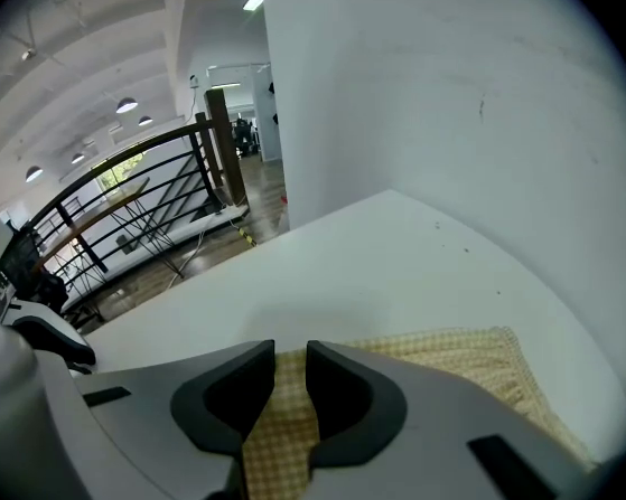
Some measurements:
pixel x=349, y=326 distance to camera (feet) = 0.6
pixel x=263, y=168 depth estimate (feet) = 11.0
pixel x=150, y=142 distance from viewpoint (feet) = 3.2
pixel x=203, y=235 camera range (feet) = 5.7
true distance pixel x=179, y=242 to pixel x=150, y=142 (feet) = 3.7
